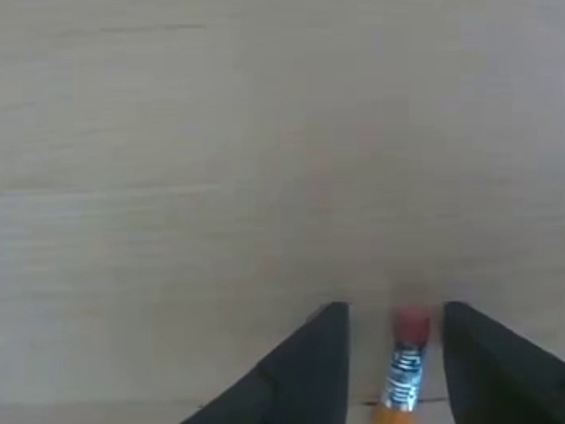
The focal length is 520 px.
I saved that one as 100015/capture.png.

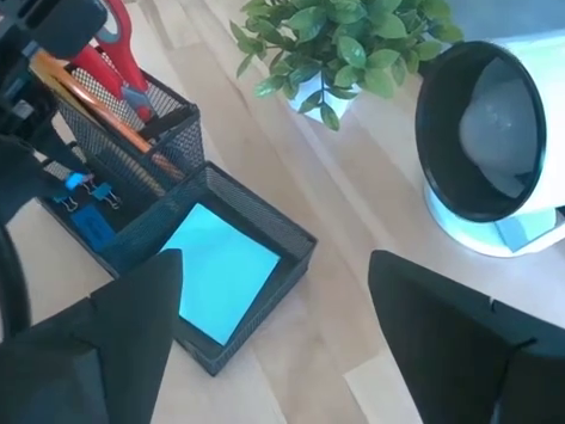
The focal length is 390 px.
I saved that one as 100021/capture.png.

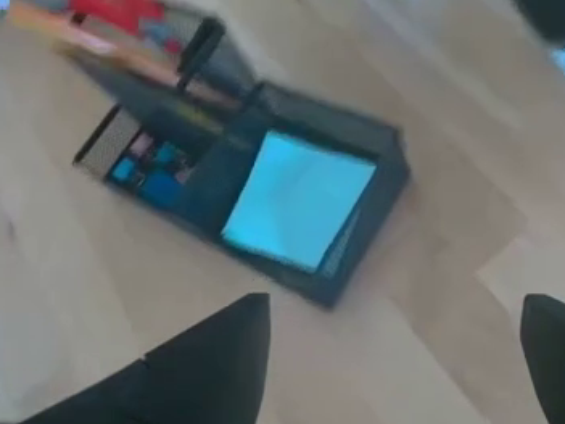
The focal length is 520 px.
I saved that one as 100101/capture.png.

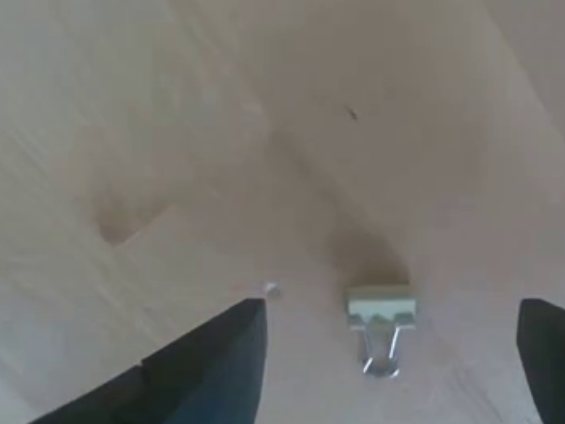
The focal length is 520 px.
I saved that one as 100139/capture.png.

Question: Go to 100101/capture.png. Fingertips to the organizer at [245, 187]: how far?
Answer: 25.5 cm

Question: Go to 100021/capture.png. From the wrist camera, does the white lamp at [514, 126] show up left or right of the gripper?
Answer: right

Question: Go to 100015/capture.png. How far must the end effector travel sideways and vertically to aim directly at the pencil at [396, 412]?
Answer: left: 0.2 cm; down: 1.5 cm

